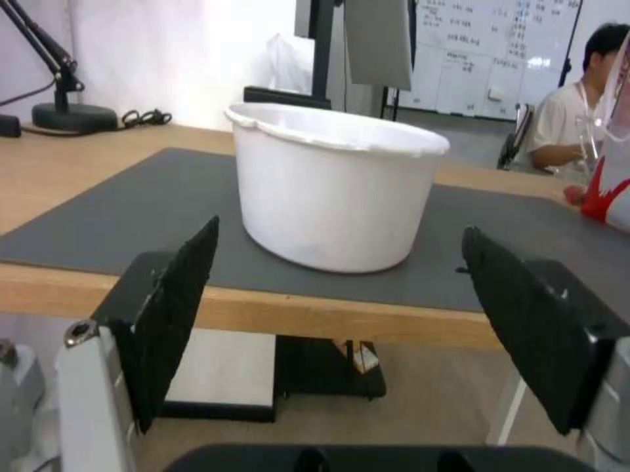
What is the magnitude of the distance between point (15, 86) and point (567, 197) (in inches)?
51.22

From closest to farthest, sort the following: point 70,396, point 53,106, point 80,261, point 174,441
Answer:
1. point 70,396
2. point 80,261
3. point 53,106
4. point 174,441

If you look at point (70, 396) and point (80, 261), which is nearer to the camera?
point (70, 396)

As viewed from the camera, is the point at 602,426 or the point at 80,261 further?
the point at 80,261

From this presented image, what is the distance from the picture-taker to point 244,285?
11.00 inches

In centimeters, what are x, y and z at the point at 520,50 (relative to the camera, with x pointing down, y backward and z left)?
(-122.2, -275.1, -179.4)

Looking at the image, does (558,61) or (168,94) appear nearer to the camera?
(168,94)

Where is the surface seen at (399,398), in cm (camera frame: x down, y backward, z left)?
(49.8, -130.2, -34.9)

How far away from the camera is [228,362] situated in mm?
1077

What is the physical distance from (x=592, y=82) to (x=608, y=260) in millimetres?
1991

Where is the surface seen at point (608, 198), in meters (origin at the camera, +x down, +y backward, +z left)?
(-0.051, -0.549, -0.512)

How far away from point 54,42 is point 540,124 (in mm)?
2254

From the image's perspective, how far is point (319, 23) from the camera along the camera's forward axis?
2.988 ft

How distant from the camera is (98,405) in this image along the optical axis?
6.2cm

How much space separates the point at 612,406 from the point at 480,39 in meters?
3.22

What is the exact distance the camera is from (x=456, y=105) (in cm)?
282.0

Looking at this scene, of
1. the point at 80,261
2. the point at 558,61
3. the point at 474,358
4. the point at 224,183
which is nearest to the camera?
the point at 80,261

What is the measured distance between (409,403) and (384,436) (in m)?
0.19

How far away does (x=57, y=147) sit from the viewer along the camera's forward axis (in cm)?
53.2

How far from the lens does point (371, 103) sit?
2.94 meters

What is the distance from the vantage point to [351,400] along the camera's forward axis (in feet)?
4.14

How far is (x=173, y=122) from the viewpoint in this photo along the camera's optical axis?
842 mm

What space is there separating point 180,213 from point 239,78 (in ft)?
1.75
